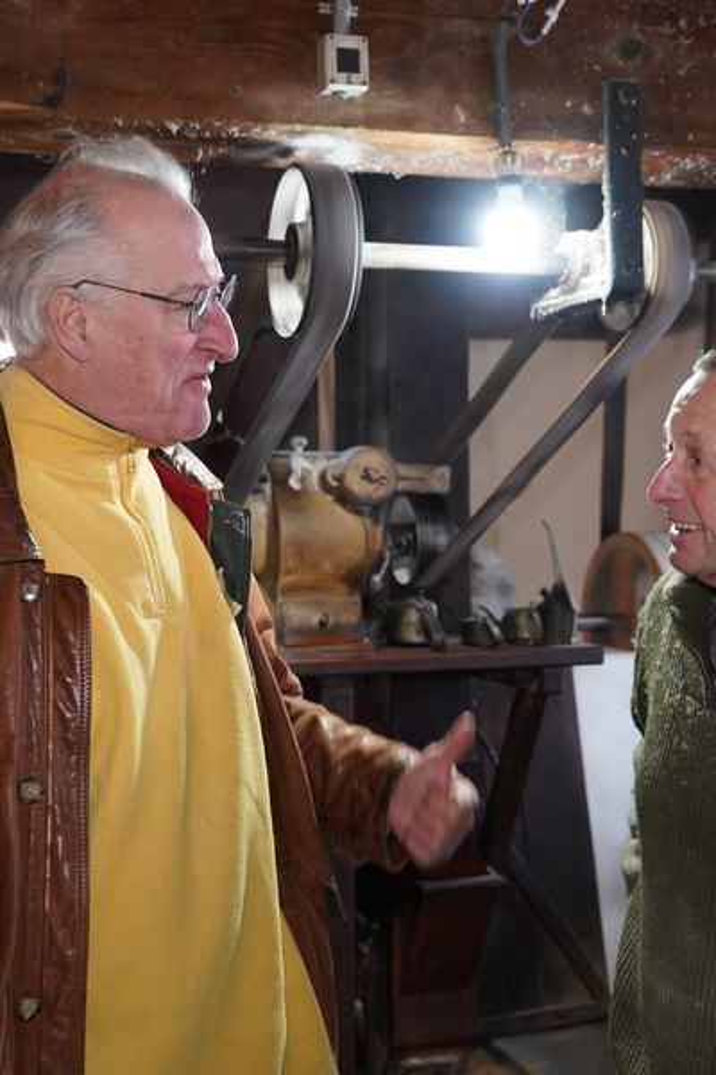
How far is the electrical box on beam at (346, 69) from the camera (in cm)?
269.5
